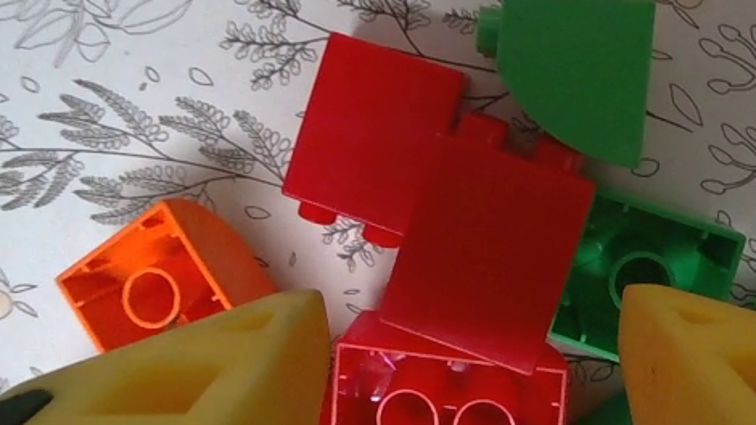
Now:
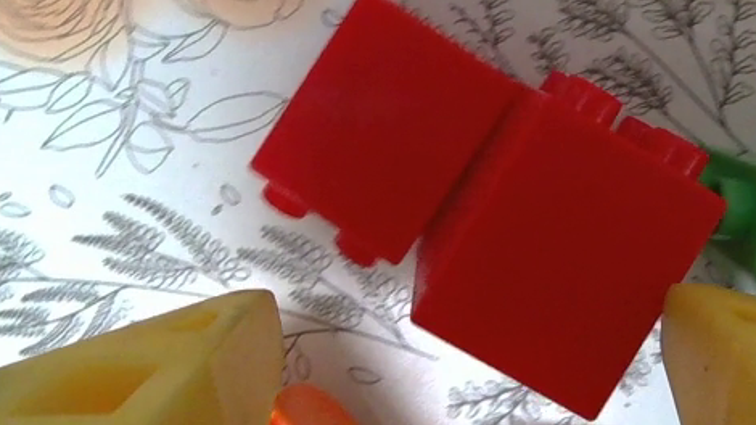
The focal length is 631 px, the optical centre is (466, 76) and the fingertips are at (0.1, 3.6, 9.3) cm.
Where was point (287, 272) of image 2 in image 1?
[196, 132]
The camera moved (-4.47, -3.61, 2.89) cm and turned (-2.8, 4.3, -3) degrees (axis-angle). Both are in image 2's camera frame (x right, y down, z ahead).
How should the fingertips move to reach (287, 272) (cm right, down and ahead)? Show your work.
In image 1: (196, 132)
Lens distortion: small
With the camera's turn undone = (196, 132) rotated by (2.8, -4.3, 3) degrees = (137, 87)
Shift in y = 87 - 272 = -185 px
Pixels from centre = 87 - 76 = 11 px
Depth = (focal length * move down - pixels from centre * move ahead) / shift = (631 * (-3.61) - 11 * 2.89) / (-185) = (-2277.91 - 31.79) / (-185) = -2309.7 / (-185) = 12.5 cm
Right of the camera = (x - centre x) * depth / focal length = (287 - 466) * 12.5 / 631 = -3.5 cm
Down from the camera = (y - centre y) * depth / focal length = (272 - 76) * 12.5 / 631 = 3.9 cm
Offset = (right, down, depth) - fingertips = (-3.5, 3.9, 12.5) - (0.1, 3.6, 9.3) = (-3.6, 0.3, 3.2) cm
Between the fingers? no
